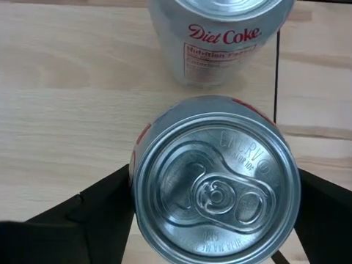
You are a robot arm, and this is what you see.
### Range to the silver Diet Coke can near 216,182?
[A] 8 centimetres
[B] 4 centimetres
A

